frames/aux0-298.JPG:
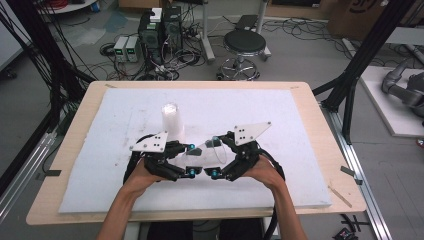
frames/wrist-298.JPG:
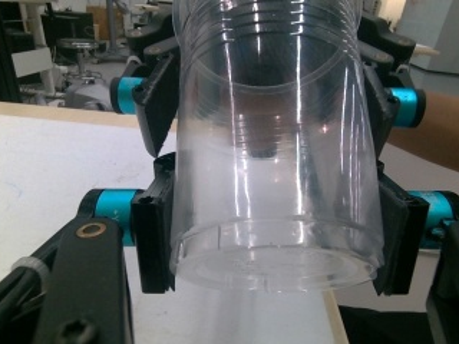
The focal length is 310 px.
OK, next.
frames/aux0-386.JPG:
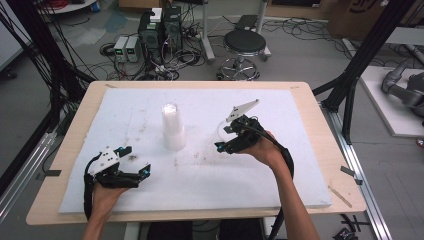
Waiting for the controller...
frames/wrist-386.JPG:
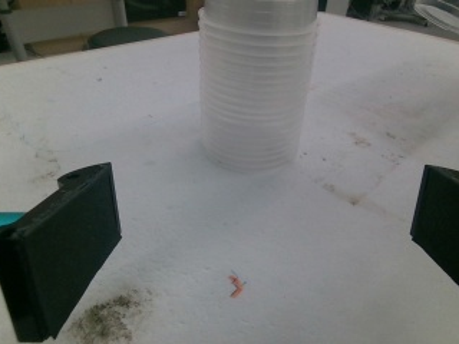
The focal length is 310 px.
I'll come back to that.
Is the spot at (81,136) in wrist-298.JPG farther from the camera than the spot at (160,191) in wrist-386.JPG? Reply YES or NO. YES.
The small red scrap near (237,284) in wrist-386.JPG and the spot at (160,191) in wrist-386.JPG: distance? 78 mm.
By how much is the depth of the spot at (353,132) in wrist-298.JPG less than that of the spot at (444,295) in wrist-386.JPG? 60 mm.
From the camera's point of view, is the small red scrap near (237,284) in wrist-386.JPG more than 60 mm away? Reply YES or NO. YES.
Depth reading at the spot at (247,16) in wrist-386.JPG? 154 mm.
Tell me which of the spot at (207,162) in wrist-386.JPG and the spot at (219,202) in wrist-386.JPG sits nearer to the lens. The spot at (219,202) in wrist-386.JPG.
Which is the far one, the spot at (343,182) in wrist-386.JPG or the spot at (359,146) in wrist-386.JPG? The spot at (359,146) in wrist-386.JPG.
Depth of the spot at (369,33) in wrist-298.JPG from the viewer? 149 mm.
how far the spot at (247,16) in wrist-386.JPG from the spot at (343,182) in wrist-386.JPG 118 mm.
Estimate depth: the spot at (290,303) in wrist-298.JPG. 243 mm.
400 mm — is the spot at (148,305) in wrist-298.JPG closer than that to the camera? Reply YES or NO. YES.
